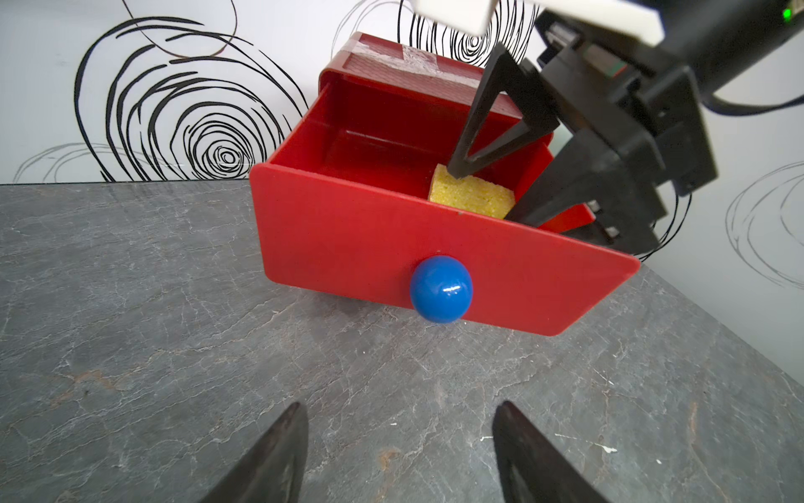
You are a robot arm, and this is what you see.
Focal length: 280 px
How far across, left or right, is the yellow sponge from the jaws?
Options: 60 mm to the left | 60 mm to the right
60 mm to the right
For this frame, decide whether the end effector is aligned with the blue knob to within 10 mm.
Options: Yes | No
No
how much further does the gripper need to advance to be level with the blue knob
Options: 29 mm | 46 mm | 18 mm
46 mm
